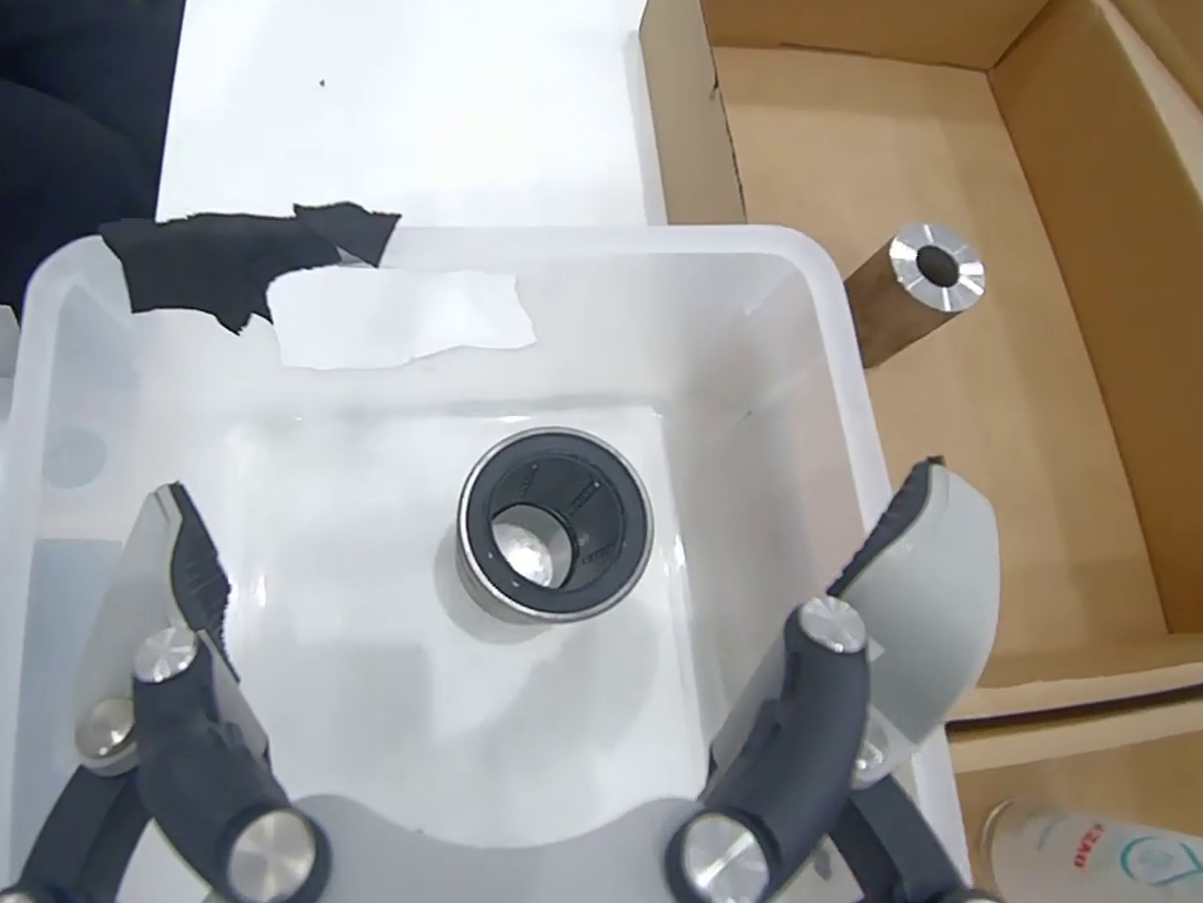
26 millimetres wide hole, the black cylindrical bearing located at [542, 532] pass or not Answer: no
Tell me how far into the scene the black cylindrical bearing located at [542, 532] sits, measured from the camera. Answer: 220 millimetres
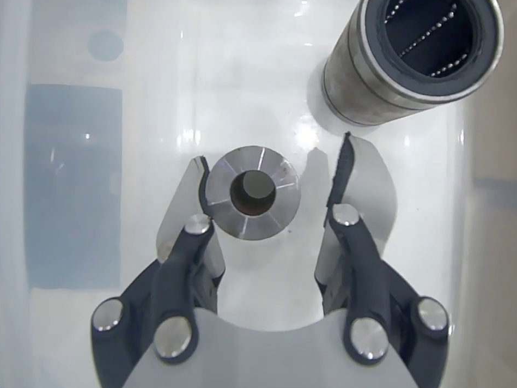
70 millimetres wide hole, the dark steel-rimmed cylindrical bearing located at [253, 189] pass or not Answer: yes
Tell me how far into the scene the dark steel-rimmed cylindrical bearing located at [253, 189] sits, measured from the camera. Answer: 109 millimetres
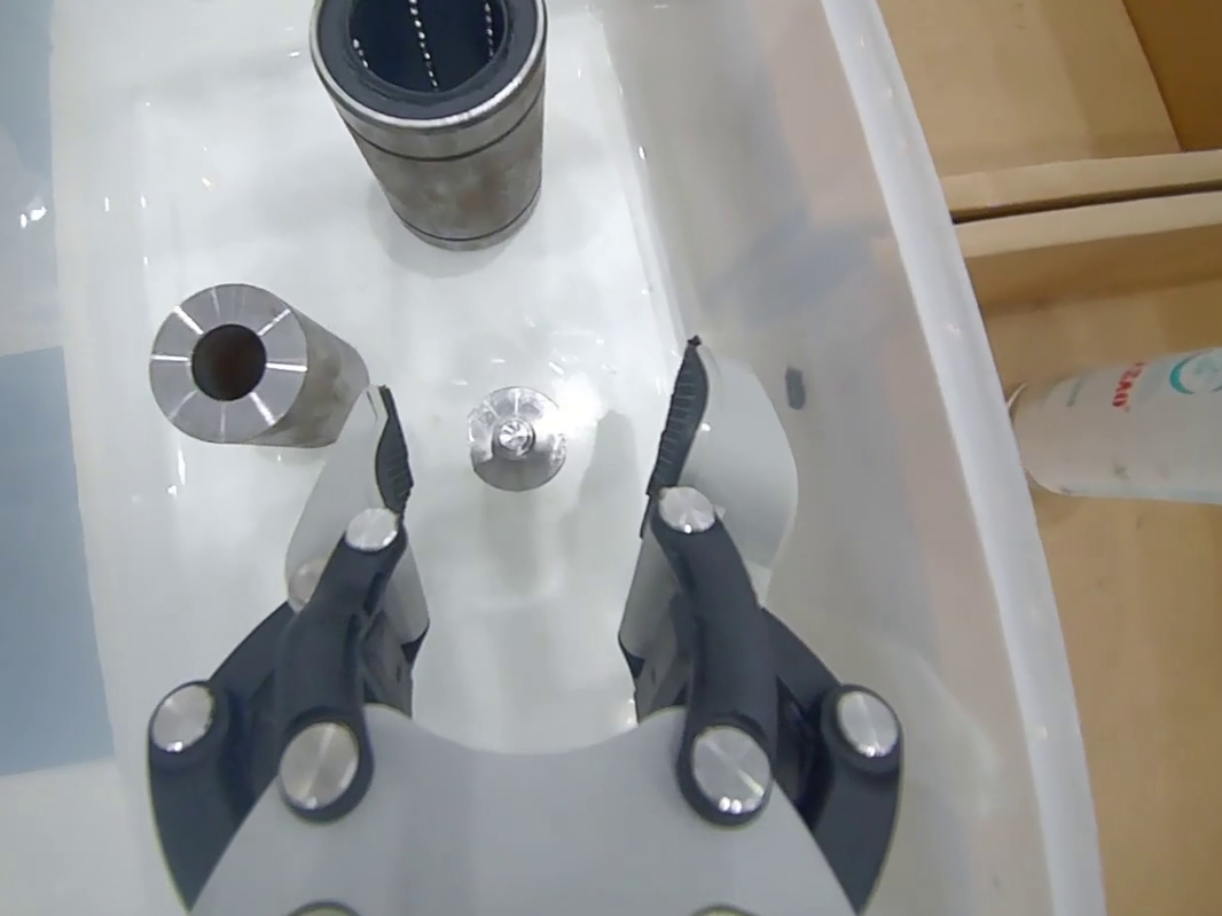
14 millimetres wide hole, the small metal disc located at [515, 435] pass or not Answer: no
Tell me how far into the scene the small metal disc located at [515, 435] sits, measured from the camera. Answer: 173 millimetres
